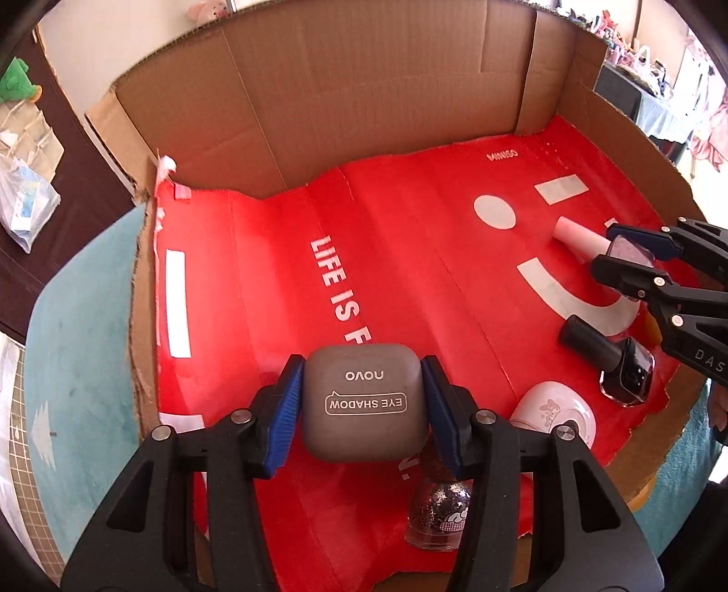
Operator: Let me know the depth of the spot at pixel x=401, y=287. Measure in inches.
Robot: 5.9
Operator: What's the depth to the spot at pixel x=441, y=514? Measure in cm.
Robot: 7.8
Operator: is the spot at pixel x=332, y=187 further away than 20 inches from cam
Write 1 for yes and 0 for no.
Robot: 0
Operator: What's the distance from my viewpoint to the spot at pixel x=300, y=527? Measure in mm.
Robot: 89
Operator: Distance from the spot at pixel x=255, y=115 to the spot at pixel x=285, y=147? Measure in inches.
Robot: 1.3
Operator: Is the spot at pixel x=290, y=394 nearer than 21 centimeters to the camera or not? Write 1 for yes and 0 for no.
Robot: 1
